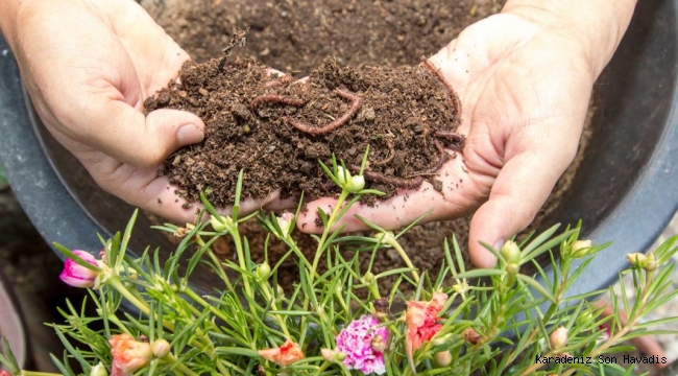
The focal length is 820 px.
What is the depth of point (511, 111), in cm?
49.6
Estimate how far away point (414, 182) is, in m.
0.503
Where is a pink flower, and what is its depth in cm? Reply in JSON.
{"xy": [422, 321], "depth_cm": 33.5}
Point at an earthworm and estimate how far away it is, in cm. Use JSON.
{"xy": [333, 123], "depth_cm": 48.8}
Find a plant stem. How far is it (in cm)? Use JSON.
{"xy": [316, 262], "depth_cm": 39.9}
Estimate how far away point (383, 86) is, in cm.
51.6
